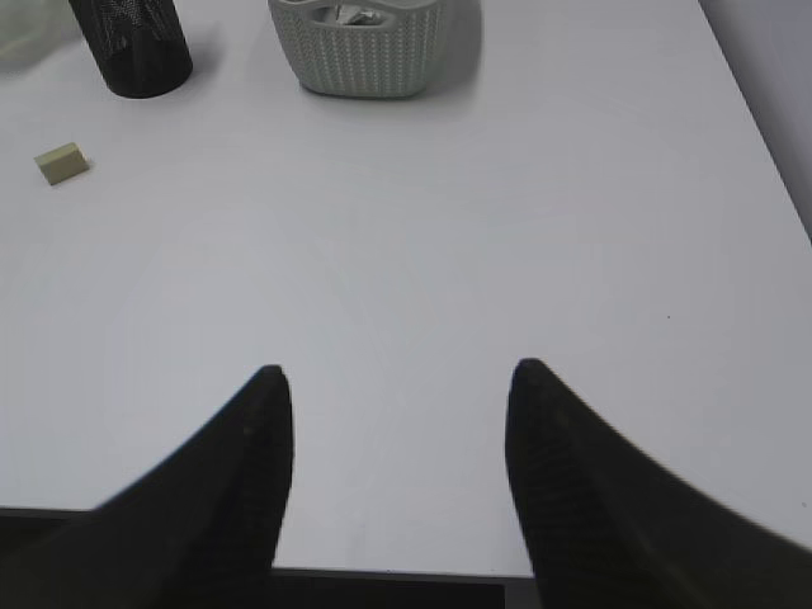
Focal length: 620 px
The end effector reaches the basket seen at 387,60 with its fingertips after moving 0.4 cm to the left, 2.8 cm up and 42.1 cm forward.
Distance from the fingertips to the tan eraser: 44.7 cm.
